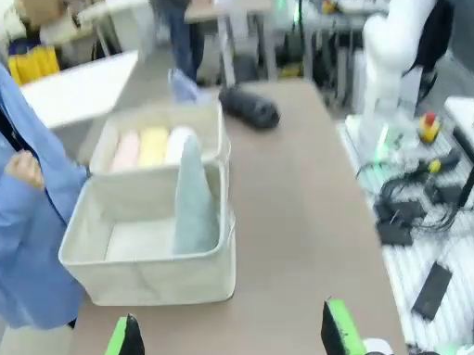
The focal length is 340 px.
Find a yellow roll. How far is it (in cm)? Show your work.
Position in the image: (154, 137)
Edge pixels: (140, 146), (166, 148)
Apparent size = √((166 − 140)² + (148 − 146)²) = 26 px
Physical size ≈ 6.4 cm
Depth = focal length × physical size ÷ apparent size = 340 × 6.4 ÷ 26 = 83.7 cm
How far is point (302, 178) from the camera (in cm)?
74.6
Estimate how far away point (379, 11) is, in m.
1.716
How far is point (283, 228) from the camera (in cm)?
66.5
